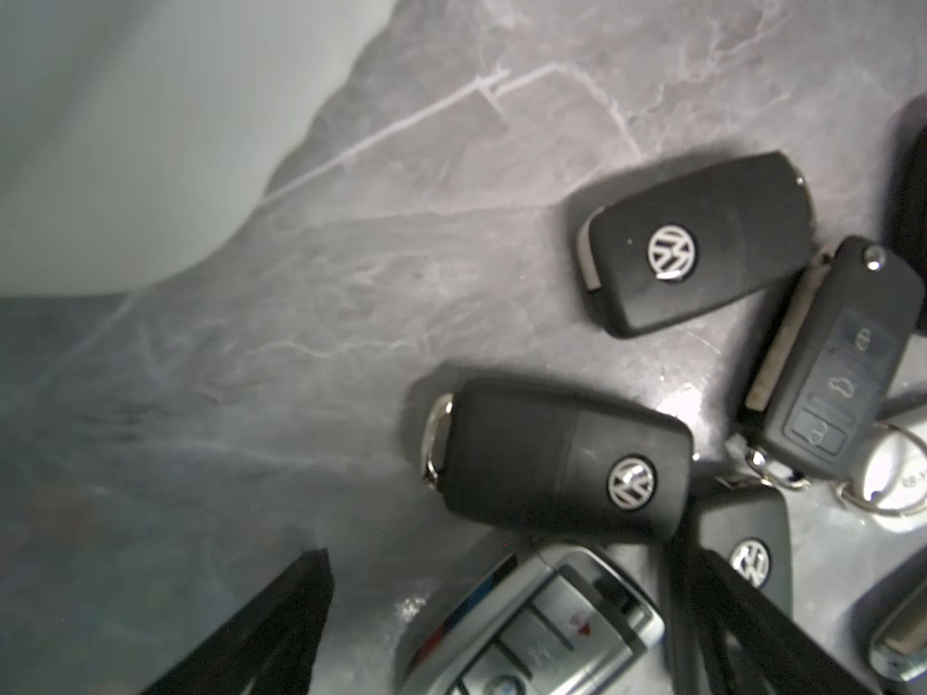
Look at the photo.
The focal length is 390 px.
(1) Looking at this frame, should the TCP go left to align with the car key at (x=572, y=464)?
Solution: no
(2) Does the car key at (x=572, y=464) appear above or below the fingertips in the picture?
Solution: above
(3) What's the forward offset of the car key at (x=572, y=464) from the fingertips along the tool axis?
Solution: roughly 10 millimeters
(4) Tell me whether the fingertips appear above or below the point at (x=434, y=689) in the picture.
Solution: above
